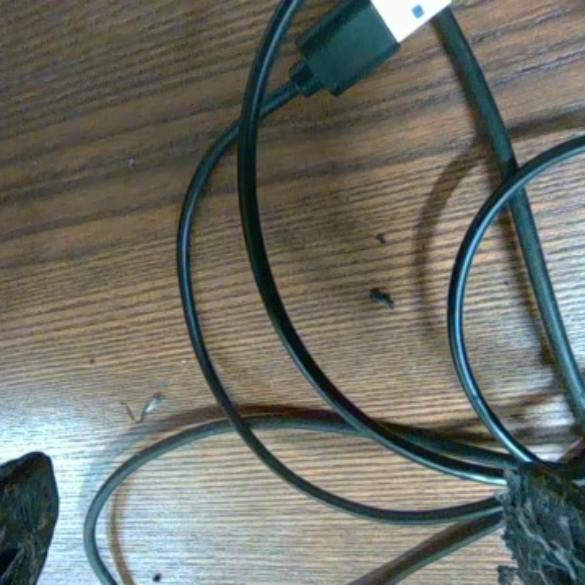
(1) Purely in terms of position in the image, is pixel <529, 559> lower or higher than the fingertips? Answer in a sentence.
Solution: Pixel <529, 559> is lower in the image.
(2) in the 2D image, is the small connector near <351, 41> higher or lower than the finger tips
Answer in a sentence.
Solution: In the 2D image, the small connector near <351, 41> appears higher than the finger tips.
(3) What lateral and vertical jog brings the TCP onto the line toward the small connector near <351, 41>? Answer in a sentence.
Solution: The move is 1.3 centimetres right and 7.3 centimetres up.
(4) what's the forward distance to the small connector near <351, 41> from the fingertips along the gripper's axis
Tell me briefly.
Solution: About 5.3 centimetres, forward only.
